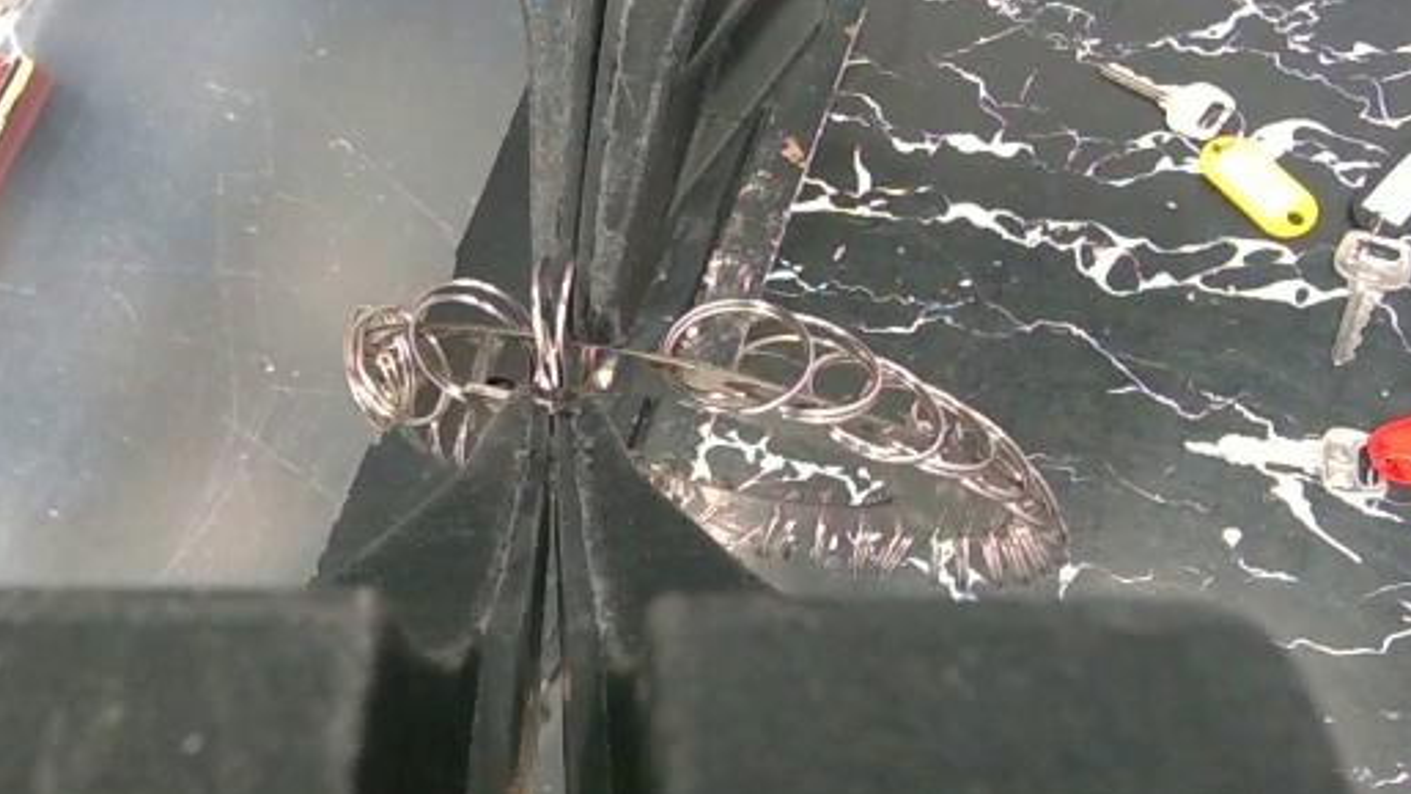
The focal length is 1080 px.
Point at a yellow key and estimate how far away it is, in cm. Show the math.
Position in the image: (1242, 171)
Edges: (1215, 142), (1306, 233)
Span in the image = √((1306 - 1215)² + (233 - 142)²) = 129 px
Real span ≈ 4.9 cm
Distance = focal length × real span / span in the image = 1080 × 4.9 / 129 = 41.0 cm
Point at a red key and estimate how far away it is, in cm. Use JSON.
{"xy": [1401, 460], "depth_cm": 37.6}
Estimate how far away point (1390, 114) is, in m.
0.420
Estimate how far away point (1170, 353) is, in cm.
41.6
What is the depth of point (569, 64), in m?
0.145
